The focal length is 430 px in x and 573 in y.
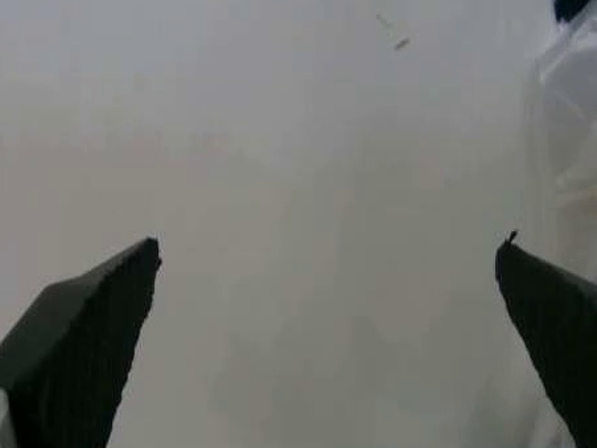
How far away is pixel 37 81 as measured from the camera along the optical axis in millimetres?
351

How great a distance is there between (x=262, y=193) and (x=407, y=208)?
0.13 meters

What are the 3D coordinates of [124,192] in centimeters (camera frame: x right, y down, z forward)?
(-15.0, -2.0, 37.0)

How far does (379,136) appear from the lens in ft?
1.19

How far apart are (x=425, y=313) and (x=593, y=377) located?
1.029 feet

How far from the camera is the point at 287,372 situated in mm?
405

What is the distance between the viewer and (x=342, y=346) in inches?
15.76

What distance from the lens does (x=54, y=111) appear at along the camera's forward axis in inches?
14.02

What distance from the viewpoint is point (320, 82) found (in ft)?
1.17

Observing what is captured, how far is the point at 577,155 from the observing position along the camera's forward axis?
0.37 metres

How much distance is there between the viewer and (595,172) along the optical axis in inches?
14.58

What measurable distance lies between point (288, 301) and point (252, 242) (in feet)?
0.17

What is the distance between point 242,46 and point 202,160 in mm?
77

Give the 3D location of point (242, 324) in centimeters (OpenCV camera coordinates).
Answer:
(-5.2, 7.0, 39.5)

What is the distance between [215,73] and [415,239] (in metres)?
0.20

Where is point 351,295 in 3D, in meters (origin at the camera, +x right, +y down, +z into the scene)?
(0.049, 0.049, 0.391)

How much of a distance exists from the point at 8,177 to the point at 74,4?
0.13m

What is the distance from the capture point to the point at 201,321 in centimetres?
39.5
